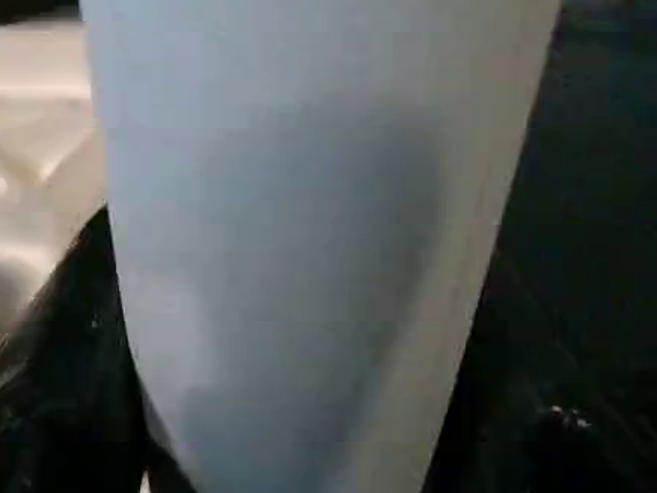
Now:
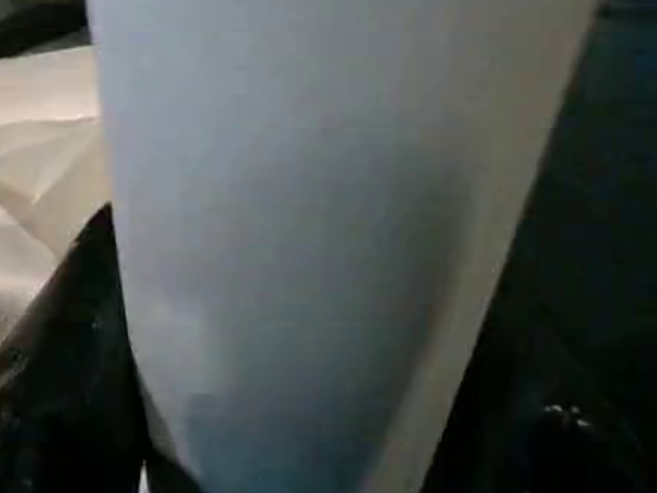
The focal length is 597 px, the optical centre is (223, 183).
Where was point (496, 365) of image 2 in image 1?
on the gripper
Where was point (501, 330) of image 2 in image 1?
on the gripper
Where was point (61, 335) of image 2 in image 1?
on the gripper
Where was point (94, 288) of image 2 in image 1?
on the gripper
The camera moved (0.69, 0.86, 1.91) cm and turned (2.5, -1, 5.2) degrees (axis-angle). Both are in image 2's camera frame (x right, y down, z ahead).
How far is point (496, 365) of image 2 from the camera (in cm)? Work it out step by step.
Same point in image 1: it moves with the camera, so can't triangulate
Estimated depth ≈ 6.6 cm
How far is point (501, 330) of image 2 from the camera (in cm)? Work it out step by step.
Same point in image 1: it moves with the camera, so can't triangulate
Estimated depth ≈ 6.8 cm
